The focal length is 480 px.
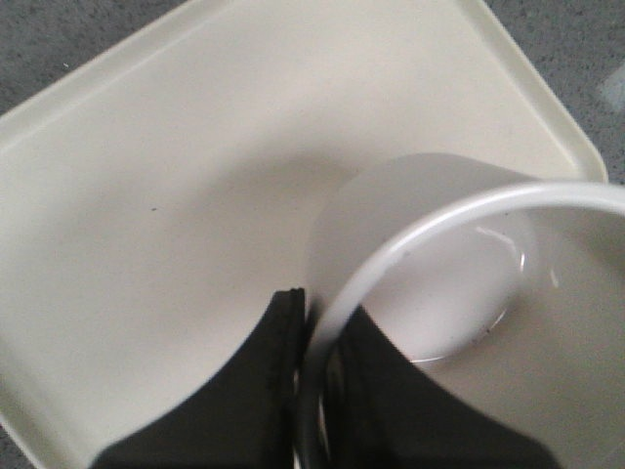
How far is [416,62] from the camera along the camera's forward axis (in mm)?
268

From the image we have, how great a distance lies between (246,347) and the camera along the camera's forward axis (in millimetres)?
87

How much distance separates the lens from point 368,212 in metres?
0.135

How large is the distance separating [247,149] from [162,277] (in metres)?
0.076

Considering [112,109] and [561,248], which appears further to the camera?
[112,109]

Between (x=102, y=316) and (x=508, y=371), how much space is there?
0.574 ft

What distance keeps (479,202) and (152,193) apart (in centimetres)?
18.2

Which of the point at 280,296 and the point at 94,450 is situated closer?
the point at 280,296

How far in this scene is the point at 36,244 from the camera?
222mm

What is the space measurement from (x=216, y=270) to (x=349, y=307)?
0.153m

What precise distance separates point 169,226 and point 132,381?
0.241 feet

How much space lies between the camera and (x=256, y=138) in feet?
0.807

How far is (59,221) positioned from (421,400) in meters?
0.206

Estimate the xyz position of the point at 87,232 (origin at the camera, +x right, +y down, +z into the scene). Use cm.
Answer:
(-10.6, 0.9, 22.6)

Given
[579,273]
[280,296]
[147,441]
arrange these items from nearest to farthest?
[147,441], [280,296], [579,273]

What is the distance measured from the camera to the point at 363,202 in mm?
159

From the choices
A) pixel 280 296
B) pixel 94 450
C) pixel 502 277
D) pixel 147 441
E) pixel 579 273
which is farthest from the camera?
pixel 94 450

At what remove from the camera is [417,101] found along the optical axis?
265 mm

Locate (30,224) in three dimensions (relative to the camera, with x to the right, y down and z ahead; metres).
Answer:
(-0.130, 0.005, 0.222)

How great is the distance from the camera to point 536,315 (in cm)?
16.9

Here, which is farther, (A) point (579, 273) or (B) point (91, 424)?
(B) point (91, 424)

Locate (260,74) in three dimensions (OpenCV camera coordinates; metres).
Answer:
(-0.028, -0.072, 0.250)

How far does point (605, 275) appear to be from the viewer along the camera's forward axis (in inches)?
5.69
